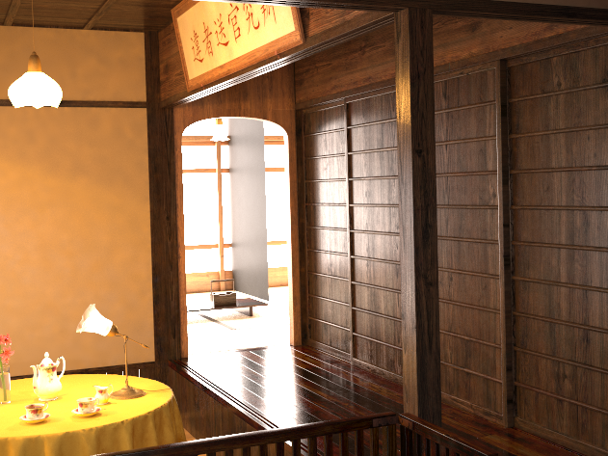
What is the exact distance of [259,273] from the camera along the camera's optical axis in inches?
413

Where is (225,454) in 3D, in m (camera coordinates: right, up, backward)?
(-0.26, -0.77, -2.91)

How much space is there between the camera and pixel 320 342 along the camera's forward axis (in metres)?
7.06

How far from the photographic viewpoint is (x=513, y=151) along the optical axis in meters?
4.61

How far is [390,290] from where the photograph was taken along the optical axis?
19.1ft

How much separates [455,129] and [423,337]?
2102mm

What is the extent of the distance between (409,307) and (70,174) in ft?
13.0

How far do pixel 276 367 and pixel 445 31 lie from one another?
281 centimetres

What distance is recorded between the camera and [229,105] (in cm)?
698

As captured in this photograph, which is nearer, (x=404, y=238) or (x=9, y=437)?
(x=404, y=238)

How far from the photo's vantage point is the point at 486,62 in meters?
4.67

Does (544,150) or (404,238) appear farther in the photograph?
(544,150)

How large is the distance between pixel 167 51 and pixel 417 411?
13.5 ft

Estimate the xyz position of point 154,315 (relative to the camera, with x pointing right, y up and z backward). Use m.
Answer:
(-1.18, -0.69, -6.78)

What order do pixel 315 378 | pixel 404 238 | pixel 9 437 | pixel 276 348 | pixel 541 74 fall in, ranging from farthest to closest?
pixel 276 348, pixel 315 378, pixel 541 74, pixel 9 437, pixel 404 238

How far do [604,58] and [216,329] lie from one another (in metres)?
5.18

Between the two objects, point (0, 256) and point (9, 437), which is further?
point (0, 256)

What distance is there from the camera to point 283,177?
53.8 feet

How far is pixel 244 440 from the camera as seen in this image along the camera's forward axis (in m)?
2.92

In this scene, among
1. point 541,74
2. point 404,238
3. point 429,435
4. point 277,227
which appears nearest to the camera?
point 429,435

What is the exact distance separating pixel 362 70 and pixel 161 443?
119 inches

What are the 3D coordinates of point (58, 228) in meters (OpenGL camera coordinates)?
(-1.86, 0.00, -6.48)

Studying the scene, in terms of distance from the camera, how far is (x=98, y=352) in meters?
6.62
